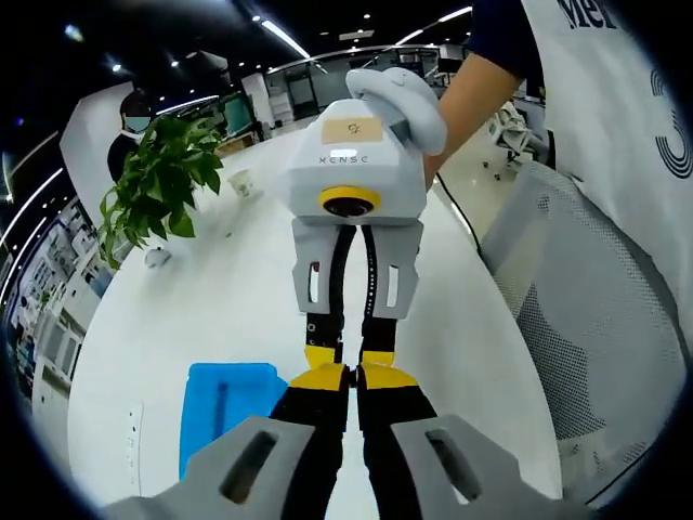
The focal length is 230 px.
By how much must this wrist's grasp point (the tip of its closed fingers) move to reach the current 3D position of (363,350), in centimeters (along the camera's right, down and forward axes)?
(0.5, -0.1, 2.3)

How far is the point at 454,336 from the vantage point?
0.230 metres

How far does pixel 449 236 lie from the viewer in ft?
1.130

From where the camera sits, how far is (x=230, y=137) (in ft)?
4.163

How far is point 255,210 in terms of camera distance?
551 millimetres

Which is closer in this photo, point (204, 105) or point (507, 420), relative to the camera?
point (507, 420)

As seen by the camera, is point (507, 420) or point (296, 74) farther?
point (296, 74)

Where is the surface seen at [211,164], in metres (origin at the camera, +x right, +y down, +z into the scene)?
(-0.309, -0.214, 0.408)

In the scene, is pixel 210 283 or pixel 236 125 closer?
pixel 210 283

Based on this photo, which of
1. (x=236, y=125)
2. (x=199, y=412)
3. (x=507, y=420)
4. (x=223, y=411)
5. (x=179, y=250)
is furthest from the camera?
(x=236, y=125)

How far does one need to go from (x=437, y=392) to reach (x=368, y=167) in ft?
0.710

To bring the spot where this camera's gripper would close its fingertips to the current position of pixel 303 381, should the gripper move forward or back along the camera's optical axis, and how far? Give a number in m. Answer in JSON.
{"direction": "back", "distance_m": 0.031}

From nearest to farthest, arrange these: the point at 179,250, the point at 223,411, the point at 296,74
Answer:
the point at 223,411, the point at 179,250, the point at 296,74

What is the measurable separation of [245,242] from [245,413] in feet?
1.147

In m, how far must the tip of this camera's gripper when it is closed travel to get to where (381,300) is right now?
0.045

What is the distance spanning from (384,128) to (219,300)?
37.6cm

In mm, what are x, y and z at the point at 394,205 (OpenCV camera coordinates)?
(21, -26, 106)

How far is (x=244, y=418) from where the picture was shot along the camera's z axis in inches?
7.69

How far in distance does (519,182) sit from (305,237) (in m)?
0.277

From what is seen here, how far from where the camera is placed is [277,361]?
0.251m

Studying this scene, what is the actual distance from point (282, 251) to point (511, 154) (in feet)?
8.743

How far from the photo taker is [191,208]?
0.389 meters

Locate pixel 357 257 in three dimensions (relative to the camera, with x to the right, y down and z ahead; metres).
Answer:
(0.011, -0.005, 0.353)

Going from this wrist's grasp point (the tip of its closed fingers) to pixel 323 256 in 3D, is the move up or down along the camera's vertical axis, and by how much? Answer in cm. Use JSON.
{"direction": "up", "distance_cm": 6.1}

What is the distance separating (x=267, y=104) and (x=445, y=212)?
6325mm

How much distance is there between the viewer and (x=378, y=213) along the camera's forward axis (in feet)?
0.382

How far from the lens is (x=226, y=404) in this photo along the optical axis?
209 millimetres
